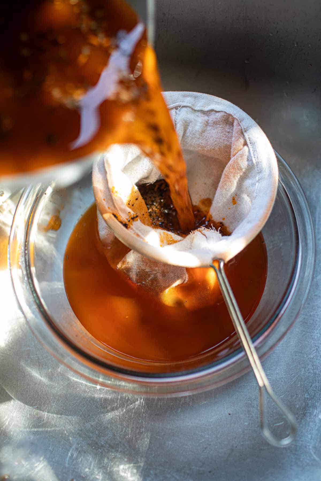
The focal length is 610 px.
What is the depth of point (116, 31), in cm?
35.7
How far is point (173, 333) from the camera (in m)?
0.449
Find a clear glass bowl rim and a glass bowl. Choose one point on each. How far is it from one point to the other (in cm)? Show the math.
Clear glass bowl rim: at (162, 380), depth ~ 40.8 cm
Glass bowl: at (112, 365), depth ~ 42.0 cm
Offset in the image plane ~ 3.5 cm
Depth offset = 42.0 - 40.8 = 1.2 cm
Straight-line distance = sqrt(offset in the image plane**2 + depth offset**2) = sqrt(3.5**2 + 1.2**2) = 3.7 cm
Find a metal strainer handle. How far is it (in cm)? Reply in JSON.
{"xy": [254, 362], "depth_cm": 37.8}
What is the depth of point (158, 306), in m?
0.459
